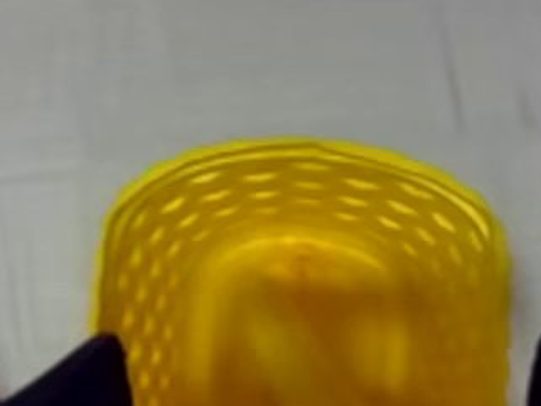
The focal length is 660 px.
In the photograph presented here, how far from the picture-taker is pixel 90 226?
0.398 metres

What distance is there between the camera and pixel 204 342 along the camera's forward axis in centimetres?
36.9

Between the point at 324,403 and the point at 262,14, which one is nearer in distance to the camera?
the point at 324,403

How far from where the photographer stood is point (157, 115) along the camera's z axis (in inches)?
16.44

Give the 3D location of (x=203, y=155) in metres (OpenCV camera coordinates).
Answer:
(-0.030, -0.021, 0.292)

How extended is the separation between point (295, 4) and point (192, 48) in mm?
76

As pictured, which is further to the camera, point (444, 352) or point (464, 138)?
point (464, 138)

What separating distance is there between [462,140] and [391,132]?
0.045m

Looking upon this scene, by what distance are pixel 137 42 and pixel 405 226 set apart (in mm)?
224

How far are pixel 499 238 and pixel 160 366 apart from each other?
0.185 meters

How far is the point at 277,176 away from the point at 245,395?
0.127 metres

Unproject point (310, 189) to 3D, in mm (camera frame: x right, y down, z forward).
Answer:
(21, -7, 340)

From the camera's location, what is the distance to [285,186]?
335mm

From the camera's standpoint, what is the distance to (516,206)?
38.6 cm

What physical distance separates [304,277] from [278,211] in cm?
4.2

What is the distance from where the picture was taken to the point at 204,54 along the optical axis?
42.9 cm

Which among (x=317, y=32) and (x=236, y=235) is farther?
(x=317, y=32)

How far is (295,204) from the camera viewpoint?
35.8cm

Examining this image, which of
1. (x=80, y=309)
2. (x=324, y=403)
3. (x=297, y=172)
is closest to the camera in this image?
(x=297, y=172)

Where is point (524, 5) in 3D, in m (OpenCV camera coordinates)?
(0.178, -0.144, 0.429)

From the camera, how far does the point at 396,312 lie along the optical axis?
1.204 feet

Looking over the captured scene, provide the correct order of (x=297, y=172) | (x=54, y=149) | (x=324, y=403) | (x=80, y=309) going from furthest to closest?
1. (x=54, y=149)
2. (x=80, y=309)
3. (x=324, y=403)
4. (x=297, y=172)

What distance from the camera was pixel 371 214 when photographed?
353 millimetres
